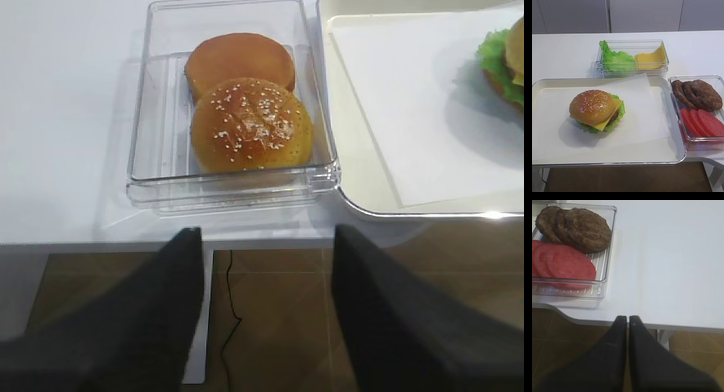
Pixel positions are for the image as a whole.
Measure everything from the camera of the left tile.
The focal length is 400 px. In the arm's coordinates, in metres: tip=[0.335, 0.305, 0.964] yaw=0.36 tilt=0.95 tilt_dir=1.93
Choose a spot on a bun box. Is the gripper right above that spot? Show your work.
Bun box: at (156, 107)
Spot straight below the gripper: (263, 352)
Gap right in the image ≈ -0.091 m
Gap up in the image ≈ 0.198 m
Image right, in the arm's axes = (cos(yaw), sin(yaw)) = (cos(0.36), sin(0.36)) = (0.936, 0.352)
Image up, in the arm's axes = (-sin(yaw), cos(yaw)) = (-0.352, 0.936)
Move = gap right × image right + gap up × image up = -0.091 × (0.936, 0.352) + 0.198 × (-0.352, 0.936) = (-0.155, 0.153) m
New position = tip + move = (0.335, 0.305) + (-0.155, 0.153) = (0.180, 0.458) m
Length of the move = √((-0.155)² + 0.153²) = 0.218 m
Lined up (within 0.02 m)? 0.218 ≥ 0.02, so no
